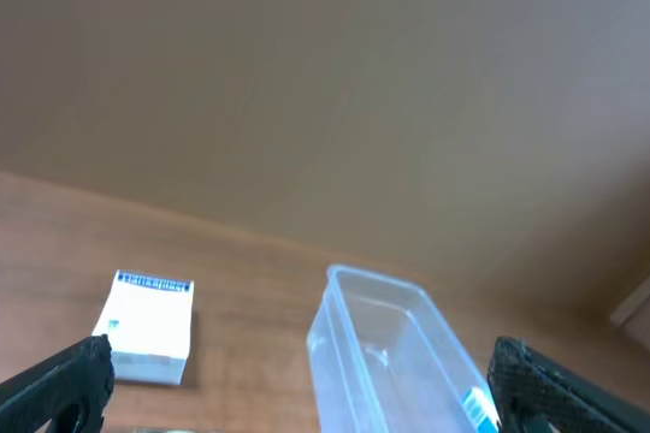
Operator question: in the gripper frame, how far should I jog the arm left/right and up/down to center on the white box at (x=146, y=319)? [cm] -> 14.1 left and 16.4 down
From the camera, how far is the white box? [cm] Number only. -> 35.0
